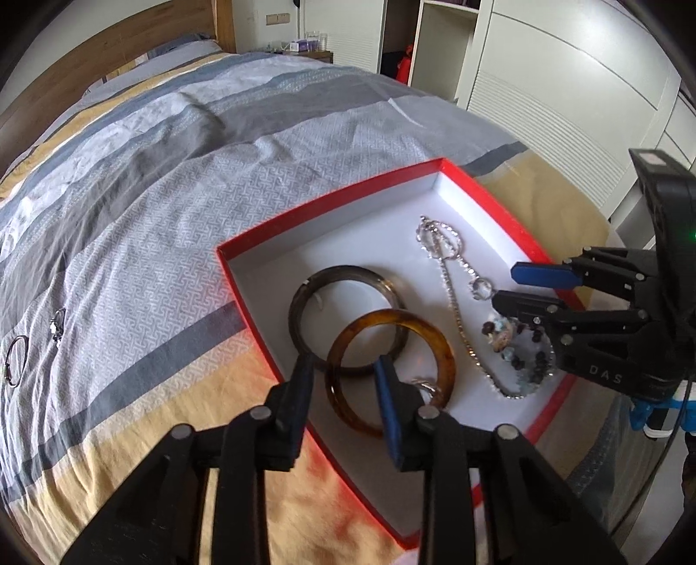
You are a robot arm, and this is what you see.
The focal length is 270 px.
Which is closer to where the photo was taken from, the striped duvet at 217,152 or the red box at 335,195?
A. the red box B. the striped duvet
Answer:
A
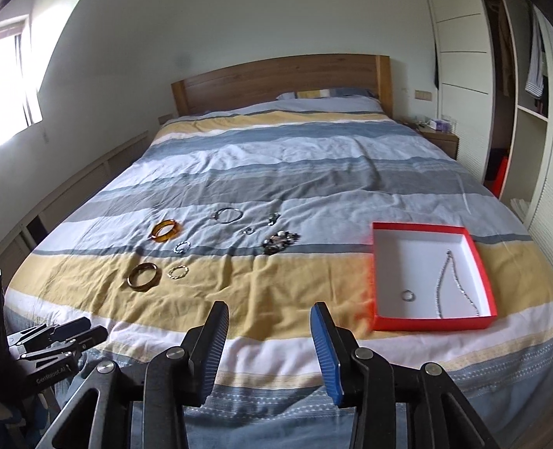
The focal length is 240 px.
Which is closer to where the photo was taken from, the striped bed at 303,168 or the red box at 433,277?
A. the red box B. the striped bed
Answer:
A
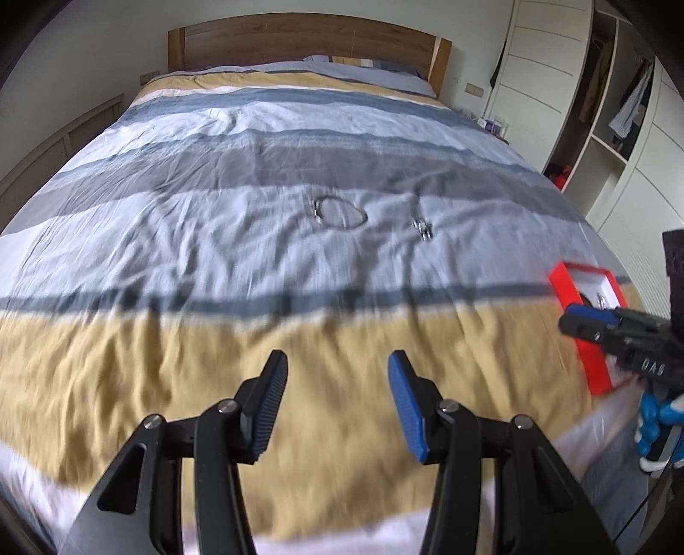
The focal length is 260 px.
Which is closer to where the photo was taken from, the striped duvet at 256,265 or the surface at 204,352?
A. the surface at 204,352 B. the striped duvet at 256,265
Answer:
A
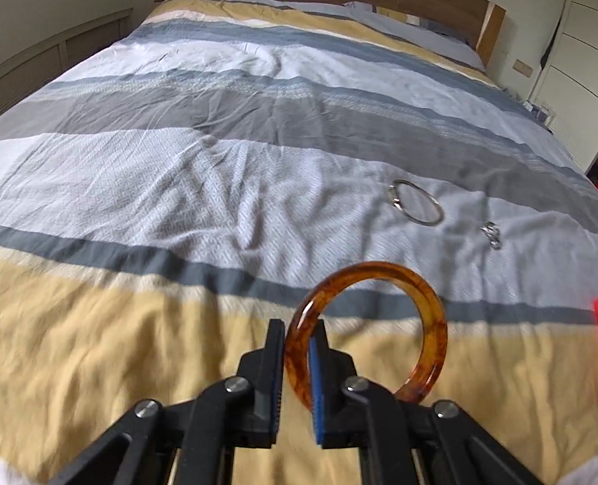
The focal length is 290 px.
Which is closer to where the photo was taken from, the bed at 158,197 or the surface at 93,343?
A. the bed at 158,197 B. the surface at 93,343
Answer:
B
